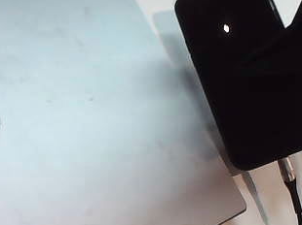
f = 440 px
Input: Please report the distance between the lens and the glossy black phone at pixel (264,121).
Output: 33.5 cm
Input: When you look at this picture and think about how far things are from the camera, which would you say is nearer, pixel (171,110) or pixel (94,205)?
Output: pixel (94,205)
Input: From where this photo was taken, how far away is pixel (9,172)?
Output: 24.8 cm
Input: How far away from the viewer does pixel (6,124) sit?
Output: 26.2 cm
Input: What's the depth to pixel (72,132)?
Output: 27.9 cm
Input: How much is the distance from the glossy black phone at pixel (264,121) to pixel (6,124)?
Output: 18.2 cm
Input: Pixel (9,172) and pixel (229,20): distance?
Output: 20.1 cm
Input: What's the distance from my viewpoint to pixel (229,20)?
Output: 35.2 cm
